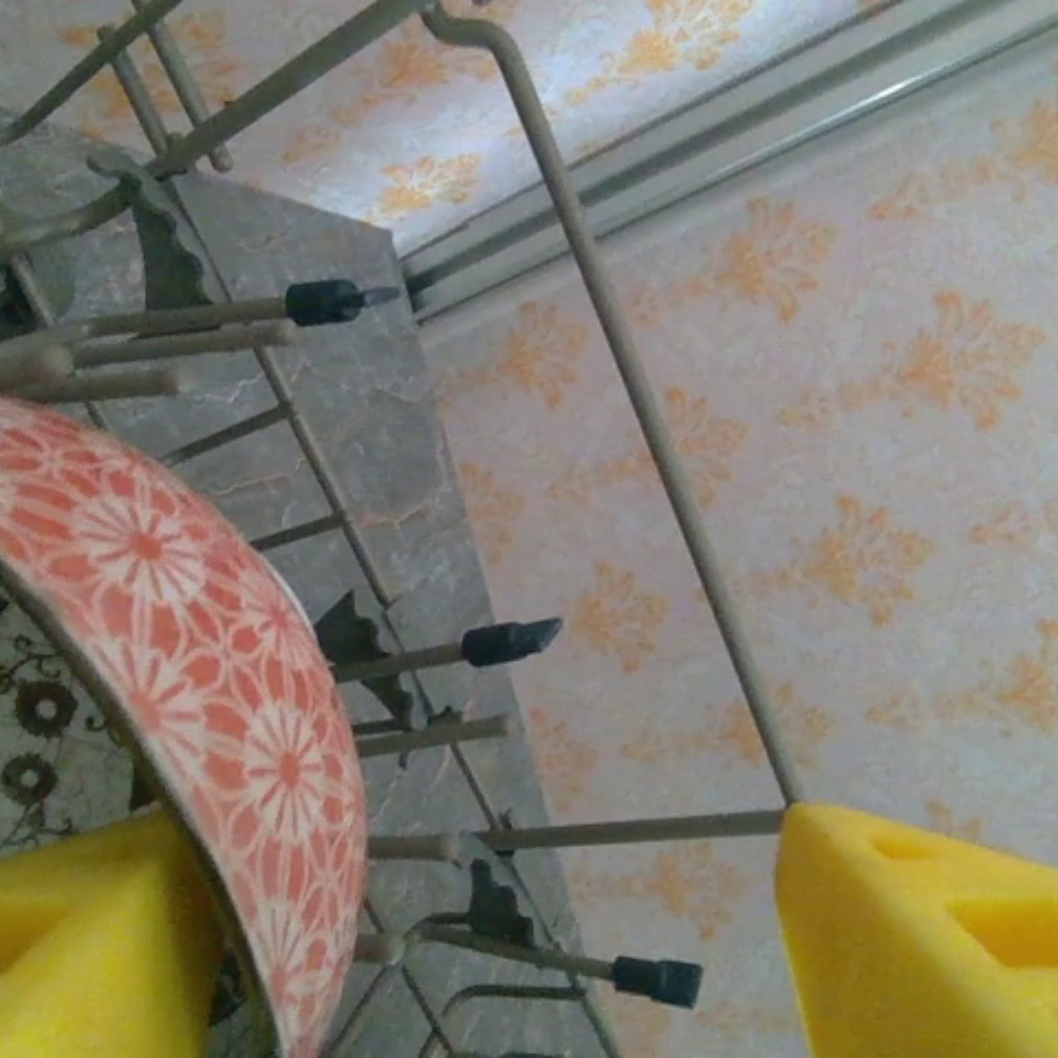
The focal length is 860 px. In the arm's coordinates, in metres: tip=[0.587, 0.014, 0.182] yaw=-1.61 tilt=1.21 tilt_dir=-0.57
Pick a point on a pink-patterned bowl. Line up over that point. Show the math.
Pink-patterned bowl: pixel (177, 629)
Where the gripper would land: (373, 858)
Offset right in the image ~ -0.037 m
Offset up in the image ~ 0.017 m
Image right, in the arm's axes = (cos(yaw), sin(yaw)) = (cos(-1.61), sin(-1.61)) = (-0.039, -0.999)
Image up, in the arm's axes = (-sin(yaw), cos(yaw)) = (0.999, -0.039)
Move = offset right * image right + offset up * image up = -0.037 * (-0.039, -0.999) + 0.017 * (0.999, -0.039) = (0.018, 0.036) m
Target = tip + move = (0.587, 0.014) + (0.018, 0.036) = (0.605, 0.050) m
Distance to move = sqrt(0.018**2 + 0.036**2) = 0.040 m
Lined up already (within 0.02 m)? 0.040 >= 0.02, so no
